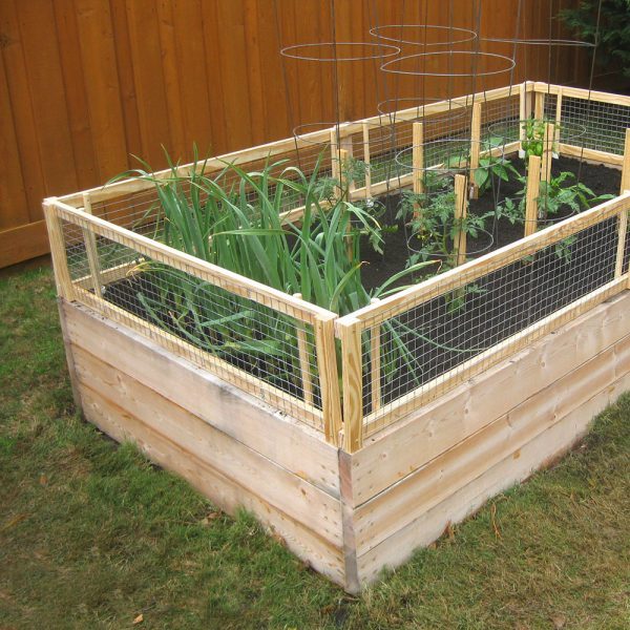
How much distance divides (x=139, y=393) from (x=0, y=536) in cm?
67

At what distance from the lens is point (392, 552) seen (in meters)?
2.76

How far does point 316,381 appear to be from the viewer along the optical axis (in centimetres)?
288

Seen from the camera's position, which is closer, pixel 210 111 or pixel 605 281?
pixel 605 281

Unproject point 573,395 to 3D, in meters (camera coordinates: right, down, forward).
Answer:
(0.95, 0.30, 3.35)

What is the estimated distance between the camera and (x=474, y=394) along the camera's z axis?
9.40 ft

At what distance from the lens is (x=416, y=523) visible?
111 inches

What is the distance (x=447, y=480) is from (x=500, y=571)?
1.04 feet

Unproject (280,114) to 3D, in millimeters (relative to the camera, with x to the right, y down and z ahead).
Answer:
(-232, -1361, 6184)

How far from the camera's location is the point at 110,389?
349 cm

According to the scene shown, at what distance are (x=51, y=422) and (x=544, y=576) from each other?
2045 millimetres

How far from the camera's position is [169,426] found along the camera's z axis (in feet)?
10.6

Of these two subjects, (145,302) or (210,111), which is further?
(210,111)

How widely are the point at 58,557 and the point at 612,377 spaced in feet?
7.08

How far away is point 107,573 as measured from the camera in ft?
9.41

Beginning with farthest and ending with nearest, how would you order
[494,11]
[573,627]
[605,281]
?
[494,11]
[605,281]
[573,627]

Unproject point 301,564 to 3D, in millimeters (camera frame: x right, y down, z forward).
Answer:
(-41, 781, 2844)

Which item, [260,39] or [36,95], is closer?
[36,95]

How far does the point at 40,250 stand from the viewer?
5.16 metres

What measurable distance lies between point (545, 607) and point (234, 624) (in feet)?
2.98

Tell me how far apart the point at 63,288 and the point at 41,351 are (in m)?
0.84

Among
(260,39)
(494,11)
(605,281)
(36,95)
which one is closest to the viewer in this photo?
(605,281)

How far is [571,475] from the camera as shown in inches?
128
